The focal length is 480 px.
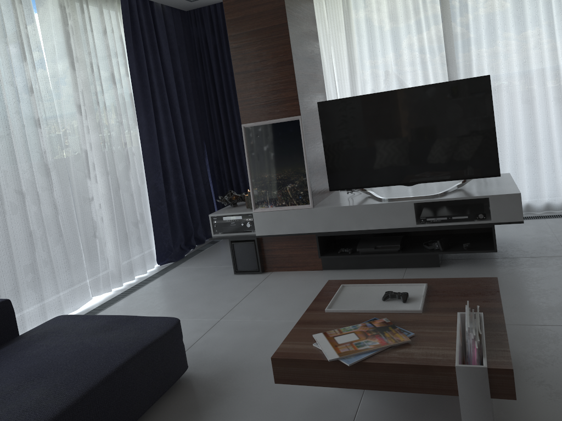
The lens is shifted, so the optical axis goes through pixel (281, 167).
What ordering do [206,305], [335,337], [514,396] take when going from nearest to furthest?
[514,396], [335,337], [206,305]

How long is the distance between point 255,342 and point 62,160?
205cm

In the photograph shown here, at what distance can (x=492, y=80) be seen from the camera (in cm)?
447

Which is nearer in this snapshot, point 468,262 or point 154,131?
point 468,262

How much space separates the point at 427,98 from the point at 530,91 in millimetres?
1522

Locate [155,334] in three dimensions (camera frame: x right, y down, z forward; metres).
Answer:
(-0.58, 0.77, 2.24)

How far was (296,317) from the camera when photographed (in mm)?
2931

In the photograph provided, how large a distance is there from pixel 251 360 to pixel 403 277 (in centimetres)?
134

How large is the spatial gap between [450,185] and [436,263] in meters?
0.68

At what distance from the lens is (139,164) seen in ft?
14.7

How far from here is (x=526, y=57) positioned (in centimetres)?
432

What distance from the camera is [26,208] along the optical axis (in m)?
3.25

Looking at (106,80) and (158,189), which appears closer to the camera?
(106,80)

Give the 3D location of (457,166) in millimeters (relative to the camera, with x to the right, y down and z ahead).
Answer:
(1254, -7, 3434)

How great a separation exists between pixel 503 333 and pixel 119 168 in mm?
3418

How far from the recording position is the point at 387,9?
15.7ft

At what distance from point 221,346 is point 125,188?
6.74ft

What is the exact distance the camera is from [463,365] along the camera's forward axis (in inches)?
59.8

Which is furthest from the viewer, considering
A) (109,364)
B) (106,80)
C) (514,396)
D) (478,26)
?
(478,26)

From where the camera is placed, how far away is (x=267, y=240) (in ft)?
12.7

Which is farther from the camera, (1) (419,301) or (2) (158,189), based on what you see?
(2) (158,189)

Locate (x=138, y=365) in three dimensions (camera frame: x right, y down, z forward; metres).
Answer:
(-0.61, 0.84, 2.06)

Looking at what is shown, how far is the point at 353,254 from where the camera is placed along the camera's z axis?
3.62 meters
